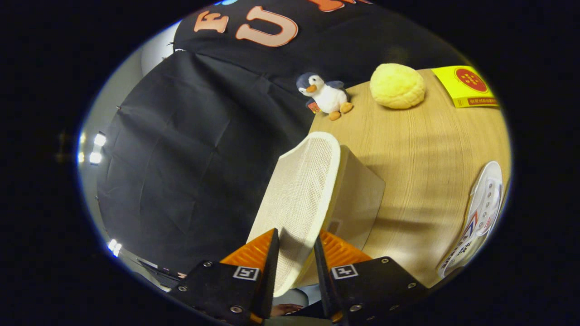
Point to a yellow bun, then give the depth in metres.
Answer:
(397, 86), 0.247 metres

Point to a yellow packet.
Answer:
(467,86)

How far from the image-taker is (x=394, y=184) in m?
0.29

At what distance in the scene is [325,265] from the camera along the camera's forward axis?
7.9 cm

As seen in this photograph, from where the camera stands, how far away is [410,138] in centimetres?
28.3

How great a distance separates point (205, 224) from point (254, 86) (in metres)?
1.00

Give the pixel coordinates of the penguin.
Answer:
(325,94)

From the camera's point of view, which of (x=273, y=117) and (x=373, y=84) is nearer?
(x=373, y=84)

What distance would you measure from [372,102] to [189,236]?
47.08 inches

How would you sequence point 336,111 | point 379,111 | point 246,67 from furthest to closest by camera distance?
1. point 246,67
2. point 336,111
3. point 379,111

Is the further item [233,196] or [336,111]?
[233,196]

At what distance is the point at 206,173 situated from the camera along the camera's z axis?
0.73m

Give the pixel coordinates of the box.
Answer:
(358,199)

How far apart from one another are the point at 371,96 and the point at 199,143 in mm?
870

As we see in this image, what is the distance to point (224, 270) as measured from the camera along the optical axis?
6.2cm

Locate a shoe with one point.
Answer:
(480, 217)

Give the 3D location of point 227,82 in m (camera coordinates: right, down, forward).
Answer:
(-0.427, -0.623, 0.707)

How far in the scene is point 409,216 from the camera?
0.23 m

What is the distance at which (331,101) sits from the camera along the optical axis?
485mm

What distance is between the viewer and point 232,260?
8.2 cm

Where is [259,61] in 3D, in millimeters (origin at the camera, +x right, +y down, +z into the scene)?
(-213, -726, 636)

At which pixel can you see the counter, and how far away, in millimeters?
(422, 154), 248 millimeters

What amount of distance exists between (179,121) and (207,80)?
0.35 meters
